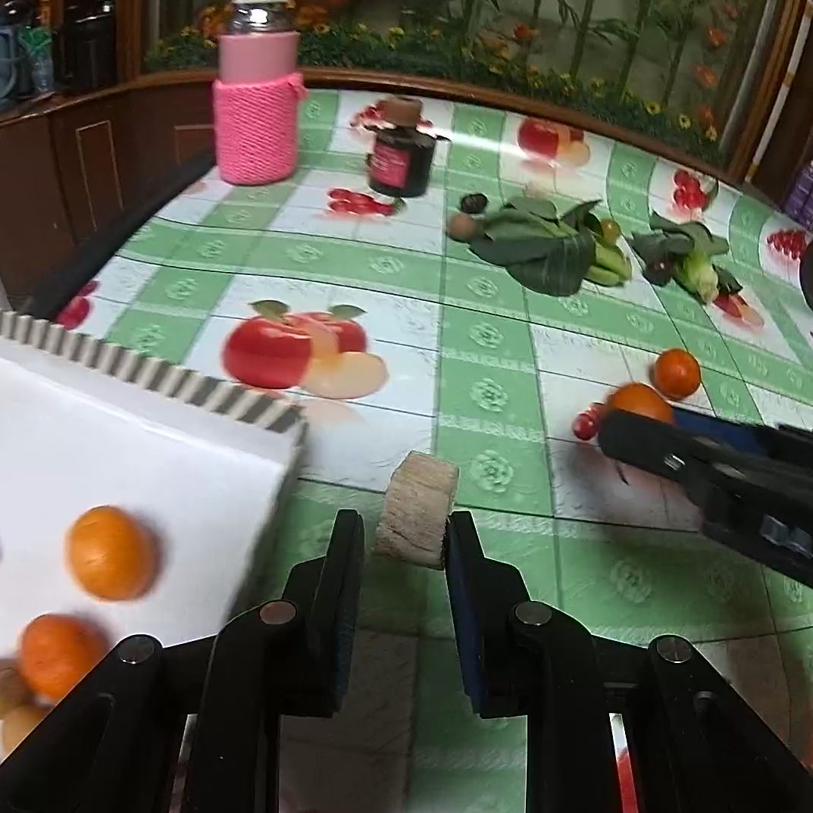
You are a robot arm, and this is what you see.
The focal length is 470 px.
Q1. Hit the pink knitted jar at (256, 122) from its right side, as seen in the image: would it move toward the picture's middle?
A1. no

Q2. Considering only the dark jar at (401, 156) and the beige cut chunk, is the beige cut chunk in the foreground or the background?
A2. the foreground

Q3. To tow the white tray at (120, 364) closer to the centre of the photo, which side of it should the rope be tied to, right or left?
A3. right

Q4. To slide the pink knitted jar at (256, 122) to the horizontal centre of the photo, which way should it move, left or right?
A4. right

Q5. Suppose you tipped the photo onto its side so its top edge faced right. Which of the pink knitted jar at (256, 122) or the beige cut chunk would sit nearer the left edge?
A5. the beige cut chunk

